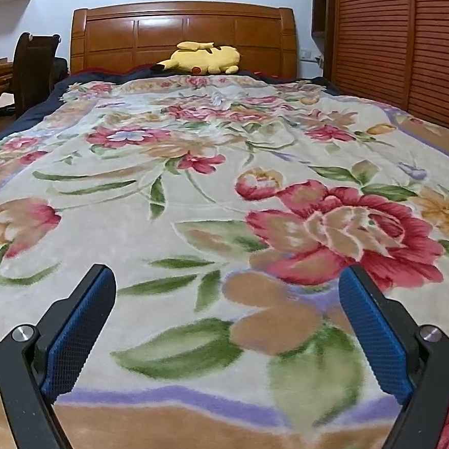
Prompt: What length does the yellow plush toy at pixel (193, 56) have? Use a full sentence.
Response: The span of the yellow plush toy at pixel (193, 56) along its longest direction is 0.37 meters.

